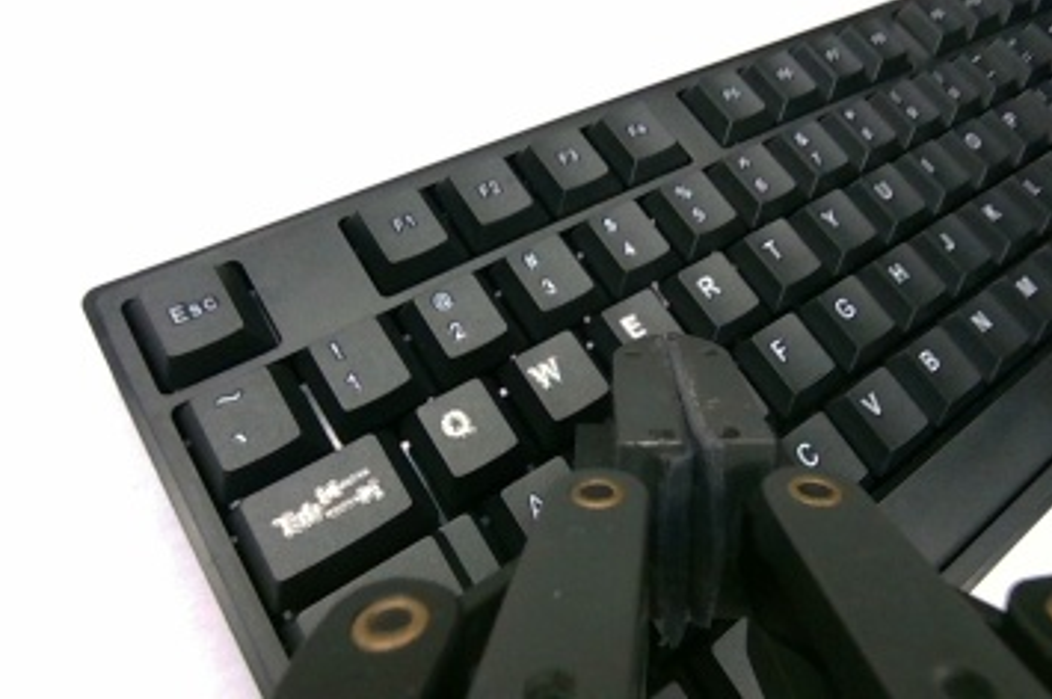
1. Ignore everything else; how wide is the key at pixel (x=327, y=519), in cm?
about 2 cm
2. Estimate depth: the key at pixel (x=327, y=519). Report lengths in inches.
about 4 in
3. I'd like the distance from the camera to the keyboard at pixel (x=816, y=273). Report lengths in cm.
about 14 cm
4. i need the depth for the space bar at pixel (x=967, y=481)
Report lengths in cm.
about 12 cm
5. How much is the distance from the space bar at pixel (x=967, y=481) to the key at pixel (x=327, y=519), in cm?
about 12 cm
